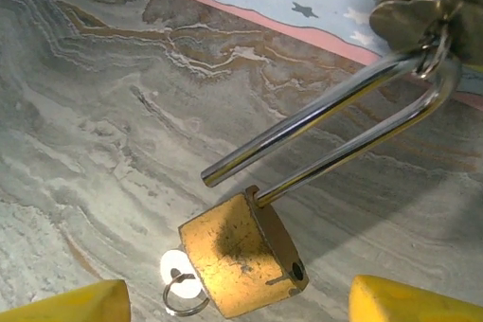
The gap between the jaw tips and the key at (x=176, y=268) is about 3 centimetres.
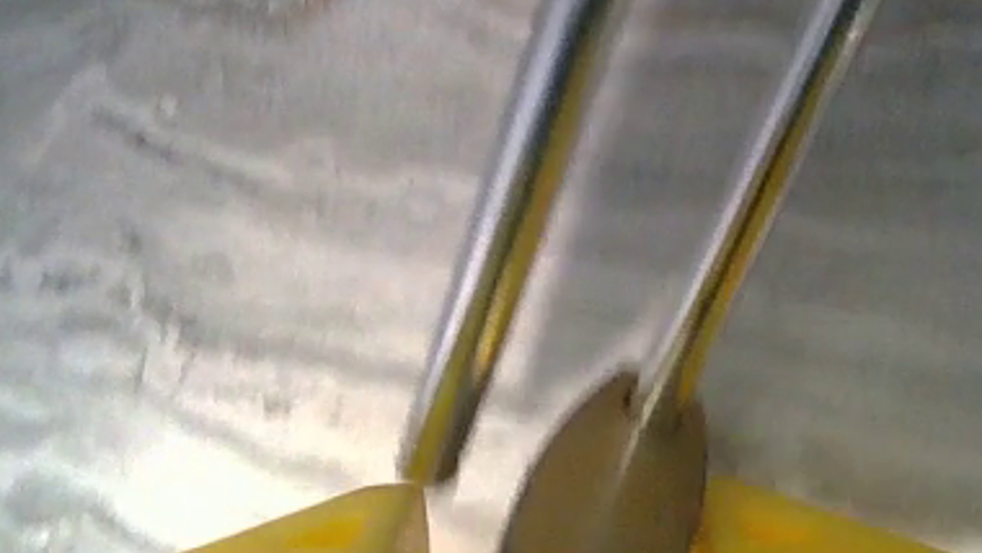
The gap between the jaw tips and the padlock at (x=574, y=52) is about 4 centimetres.
